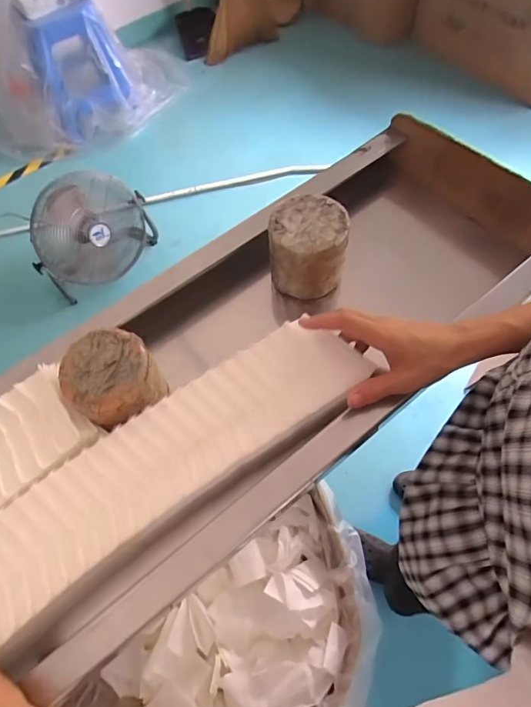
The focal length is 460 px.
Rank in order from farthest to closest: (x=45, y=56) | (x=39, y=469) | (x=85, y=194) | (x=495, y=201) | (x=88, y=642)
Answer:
(x=45, y=56), (x=85, y=194), (x=495, y=201), (x=39, y=469), (x=88, y=642)

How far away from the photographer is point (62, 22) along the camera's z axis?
7.165 ft

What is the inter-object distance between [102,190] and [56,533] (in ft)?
4.947

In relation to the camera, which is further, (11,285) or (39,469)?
(11,285)

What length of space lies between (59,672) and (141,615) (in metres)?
0.079

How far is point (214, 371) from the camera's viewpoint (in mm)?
479

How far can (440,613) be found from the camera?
19.03 inches

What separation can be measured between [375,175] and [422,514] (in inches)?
18.11

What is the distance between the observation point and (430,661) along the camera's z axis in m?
1.069

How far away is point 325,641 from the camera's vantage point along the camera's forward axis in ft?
2.588

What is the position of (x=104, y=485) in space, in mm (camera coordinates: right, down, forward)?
(-150, 123, 427)

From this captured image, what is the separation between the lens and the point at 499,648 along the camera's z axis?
450mm

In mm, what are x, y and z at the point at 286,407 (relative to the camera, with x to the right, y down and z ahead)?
(21, 55, 472)

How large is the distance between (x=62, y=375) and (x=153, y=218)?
163.6 centimetres

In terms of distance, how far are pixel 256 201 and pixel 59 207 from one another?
92.2 cm

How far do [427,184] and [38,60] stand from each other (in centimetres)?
237.2

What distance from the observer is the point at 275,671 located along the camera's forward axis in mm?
766

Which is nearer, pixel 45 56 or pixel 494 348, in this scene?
pixel 494 348

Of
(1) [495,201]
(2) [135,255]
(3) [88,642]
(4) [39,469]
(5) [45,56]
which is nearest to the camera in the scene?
(3) [88,642]

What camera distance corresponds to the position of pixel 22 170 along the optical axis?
231.8 centimetres

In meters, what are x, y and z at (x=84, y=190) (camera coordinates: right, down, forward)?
(-0.641, -0.577, 1.624)

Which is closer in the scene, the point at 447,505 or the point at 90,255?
the point at 447,505

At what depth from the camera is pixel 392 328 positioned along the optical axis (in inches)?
18.20
